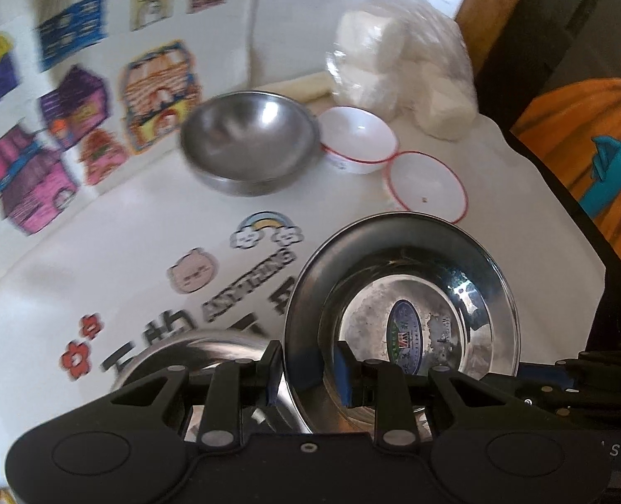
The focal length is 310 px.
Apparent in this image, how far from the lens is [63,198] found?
22.3cm

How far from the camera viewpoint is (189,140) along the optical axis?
245 mm

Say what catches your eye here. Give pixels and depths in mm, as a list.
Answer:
- steel plate (401,321): 172 mm
- bag (405,85): 322 mm
- steel bowl (250,143): 276 mm

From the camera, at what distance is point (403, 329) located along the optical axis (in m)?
0.171

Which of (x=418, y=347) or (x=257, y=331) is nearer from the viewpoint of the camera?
(x=418, y=347)

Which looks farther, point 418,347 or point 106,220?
point 106,220

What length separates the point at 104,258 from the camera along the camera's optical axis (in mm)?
229

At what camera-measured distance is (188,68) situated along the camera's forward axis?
0.782 ft

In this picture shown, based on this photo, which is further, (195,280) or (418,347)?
(195,280)

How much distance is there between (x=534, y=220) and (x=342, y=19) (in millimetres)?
349

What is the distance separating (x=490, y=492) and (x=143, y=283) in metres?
0.255

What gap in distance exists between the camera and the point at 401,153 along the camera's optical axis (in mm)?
287

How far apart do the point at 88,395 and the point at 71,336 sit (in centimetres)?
5.2

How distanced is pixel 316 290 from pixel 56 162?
24.8cm

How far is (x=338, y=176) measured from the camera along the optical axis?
0.310 m

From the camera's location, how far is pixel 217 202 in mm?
273

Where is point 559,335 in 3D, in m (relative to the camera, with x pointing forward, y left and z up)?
(0.262, -0.289, -0.091)

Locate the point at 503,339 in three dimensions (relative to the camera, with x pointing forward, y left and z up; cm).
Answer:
(16.1, -12.1, -5.3)
